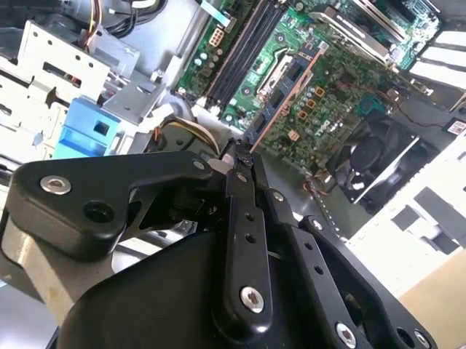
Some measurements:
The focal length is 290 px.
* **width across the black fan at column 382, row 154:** 9.0 cm
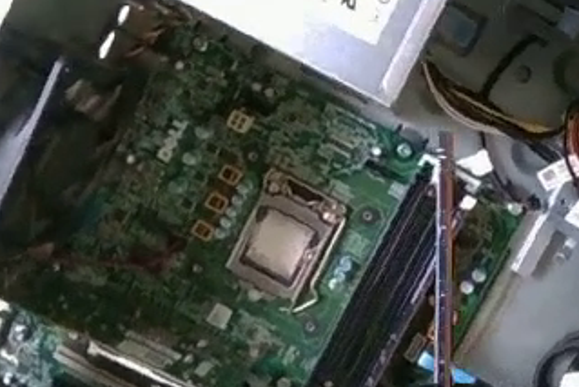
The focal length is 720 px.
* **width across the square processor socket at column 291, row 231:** 4.9 cm
